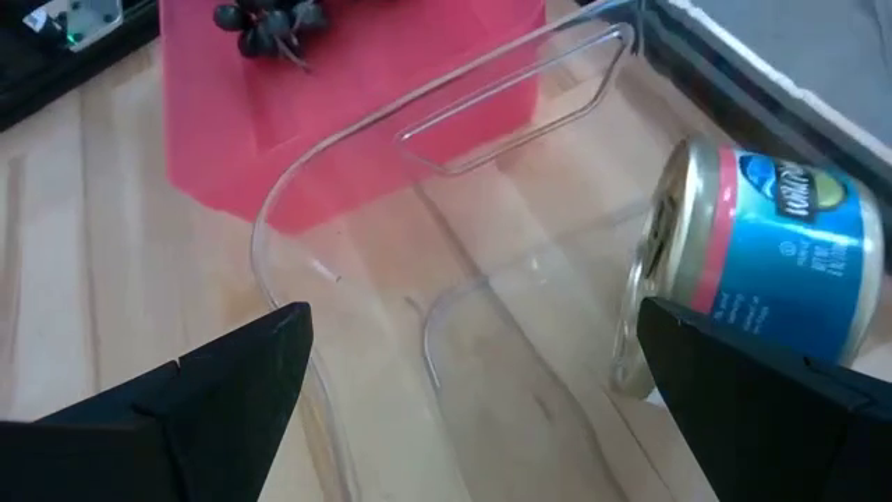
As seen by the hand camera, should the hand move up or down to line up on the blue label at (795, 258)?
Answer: up
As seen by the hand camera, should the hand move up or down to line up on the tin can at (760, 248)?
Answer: up
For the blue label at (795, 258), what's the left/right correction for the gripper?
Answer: 6.8 cm right
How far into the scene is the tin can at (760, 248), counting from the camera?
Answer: about 10.2 cm
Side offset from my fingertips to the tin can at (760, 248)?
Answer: 6.2 cm right
